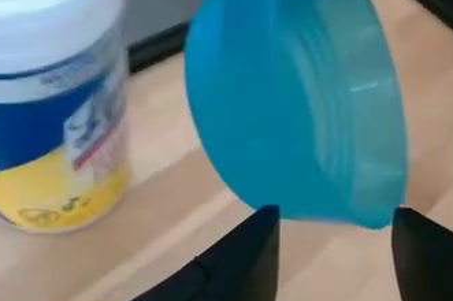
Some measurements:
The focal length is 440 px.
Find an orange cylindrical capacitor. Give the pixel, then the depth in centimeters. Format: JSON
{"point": null, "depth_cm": null}
Give the pixel coordinates of a teal bowl. Format: JSON
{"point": [290, 103]}
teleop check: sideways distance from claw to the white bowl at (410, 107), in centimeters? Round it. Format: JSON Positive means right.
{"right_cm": null}
